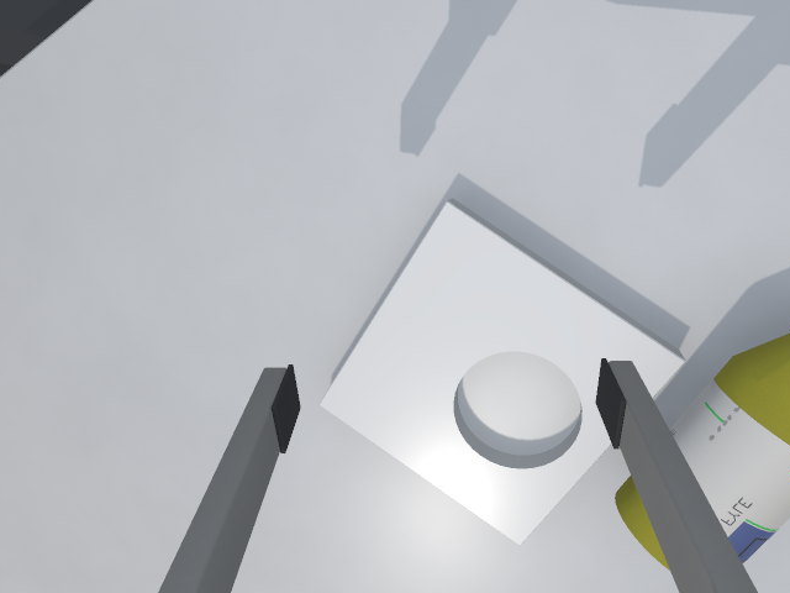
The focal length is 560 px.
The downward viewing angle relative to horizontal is 69°.
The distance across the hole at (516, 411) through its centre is 5.3cm.
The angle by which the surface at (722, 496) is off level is 20°.
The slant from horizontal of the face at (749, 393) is 56°.
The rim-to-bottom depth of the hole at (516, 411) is 1.1cm.
